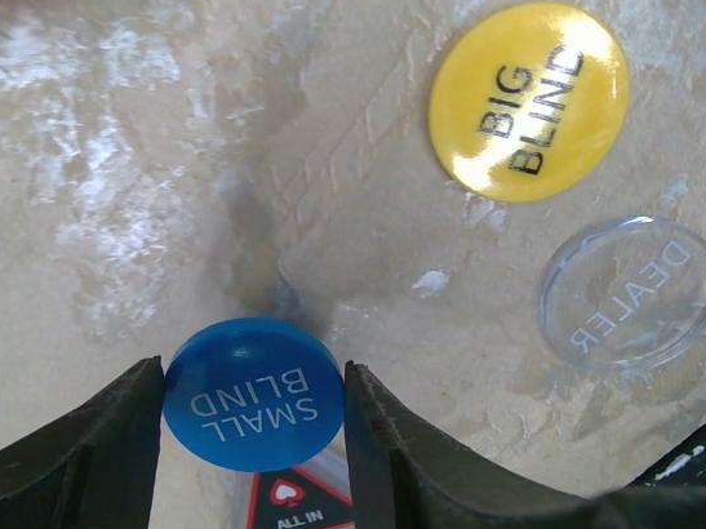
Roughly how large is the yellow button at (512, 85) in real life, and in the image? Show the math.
Physical size ≈ 4.9 cm
Edges: (464, 37), (593, 166)
Size in the image = √((593 - 464)² + (166 - 37)²) = 182 px
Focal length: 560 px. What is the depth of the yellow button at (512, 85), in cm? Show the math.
Distance = focal length × physical size / size in the image = 560 × 4.9 / 182 = 15.1 cm
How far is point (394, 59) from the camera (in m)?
0.144
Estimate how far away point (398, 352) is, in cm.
17.9
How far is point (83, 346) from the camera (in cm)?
18.5
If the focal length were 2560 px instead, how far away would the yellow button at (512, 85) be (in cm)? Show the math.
Distance = focal length × physical size / size in the image = 2560 × 4.9 / 182 = 68.9 cm
